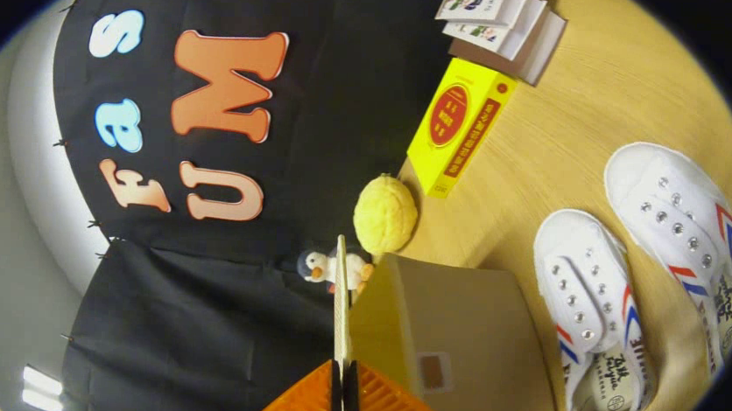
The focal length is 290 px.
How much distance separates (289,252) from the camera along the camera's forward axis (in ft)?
3.994

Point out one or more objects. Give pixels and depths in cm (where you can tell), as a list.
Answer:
- wooden table (587, 111)
- yellow ball (385, 214): 58.1 cm
- small duck toy (324, 267): 78.2 cm
- yellow carton (460, 124): 45.5 cm
- storage box lid (341, 304)
- cardboard storage box (464, 338): 20.1 cm

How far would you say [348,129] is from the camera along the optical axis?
80.8 cm

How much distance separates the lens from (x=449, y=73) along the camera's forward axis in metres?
0.526

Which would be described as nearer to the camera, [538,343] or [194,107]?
[538,343]

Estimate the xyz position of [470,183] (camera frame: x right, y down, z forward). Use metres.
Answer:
(0.176, -0.047, 0.463)

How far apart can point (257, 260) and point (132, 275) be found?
25.28 inches

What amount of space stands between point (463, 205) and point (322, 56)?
53.9 centimetres

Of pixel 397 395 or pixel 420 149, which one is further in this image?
pixel 420 149

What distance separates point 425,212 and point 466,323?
15.70 inches

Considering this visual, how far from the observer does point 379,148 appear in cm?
85.6

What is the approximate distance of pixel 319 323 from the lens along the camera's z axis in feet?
3.857

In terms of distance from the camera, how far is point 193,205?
3.209 ft

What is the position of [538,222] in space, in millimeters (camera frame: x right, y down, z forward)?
(202, 15, 294)

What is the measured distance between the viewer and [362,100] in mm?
738

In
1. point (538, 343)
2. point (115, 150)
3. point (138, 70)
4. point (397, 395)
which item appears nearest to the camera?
point (397, 395)

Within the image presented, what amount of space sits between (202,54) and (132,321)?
1.202m

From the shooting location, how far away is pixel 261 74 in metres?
0.658
